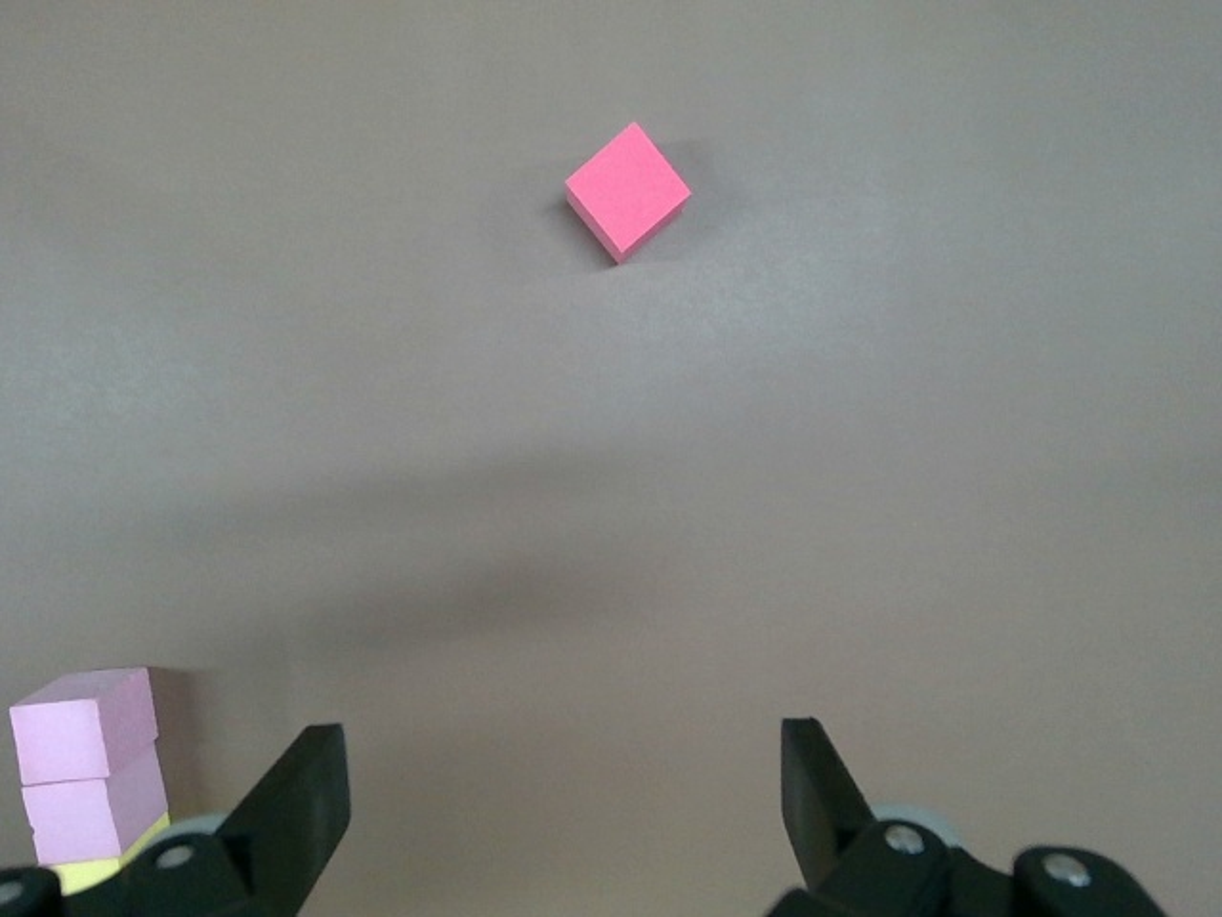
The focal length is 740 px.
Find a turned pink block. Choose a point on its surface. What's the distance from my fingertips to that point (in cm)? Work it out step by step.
Where the fingertips would meet: pixel (567, 731), depth: about 16.4 cm
Turned pink block: pixel (83, 820), depth: about 52.1 cm
Forward = object depth - fingertip depth = 52.1 - 16.4 = 35.7 cm
Right of the fingertips: about -36.8 cm
Down from the fingertips: about 19.5 cm
Straight-line distance = sqrt(forward^2 + right^2 + down^2) = sqrt(35.7^2 + (-36.8)^2 + 19.5^2) = 54.9 cm
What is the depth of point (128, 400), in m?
0.548
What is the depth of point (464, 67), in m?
0.514
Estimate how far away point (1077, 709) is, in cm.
58.6
